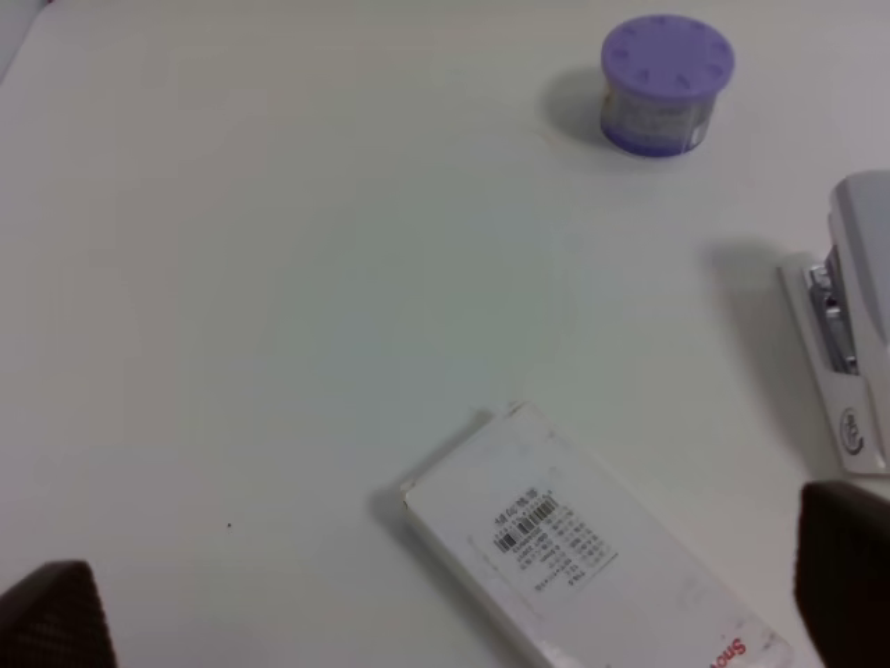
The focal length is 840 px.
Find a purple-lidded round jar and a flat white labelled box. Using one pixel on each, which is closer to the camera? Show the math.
Purple-lidded round jar: at (668, 82), depth ≈ 47.9 cm
Flat white labelled box: at (570, 544), depth ≈ 32.8 cm
Comparison: 32.8 < 47.9
Closer to the camera: flat white labelled box
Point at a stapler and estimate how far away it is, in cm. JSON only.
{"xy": [860, 322], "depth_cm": 35.3}
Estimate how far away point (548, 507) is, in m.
0.338
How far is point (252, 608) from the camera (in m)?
0.336
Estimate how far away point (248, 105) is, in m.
0.559
